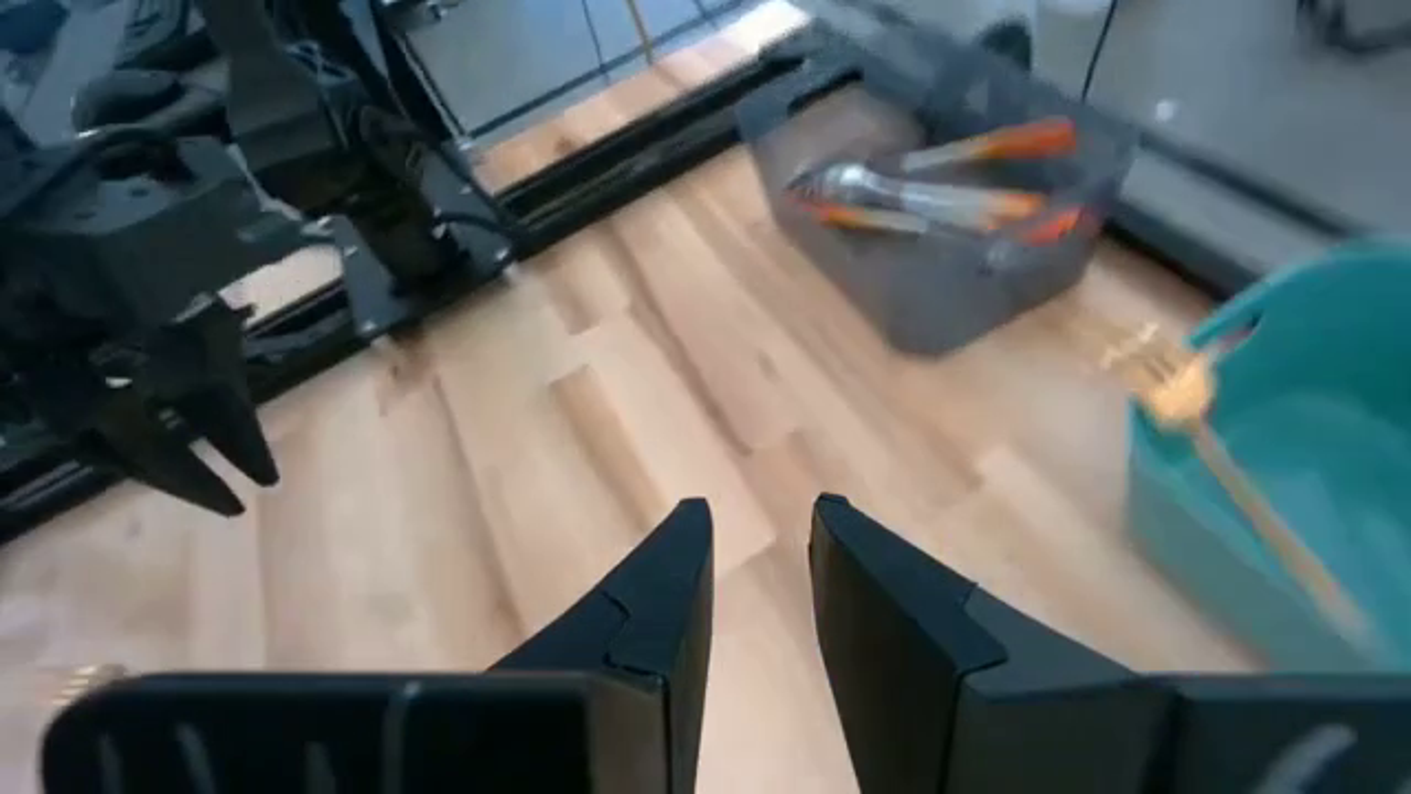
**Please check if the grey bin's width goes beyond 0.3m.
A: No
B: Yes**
A: No

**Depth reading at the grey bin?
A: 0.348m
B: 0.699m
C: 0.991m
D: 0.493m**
D: 0.493m

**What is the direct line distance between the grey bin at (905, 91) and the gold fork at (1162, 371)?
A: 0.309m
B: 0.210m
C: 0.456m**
A: 0.309m

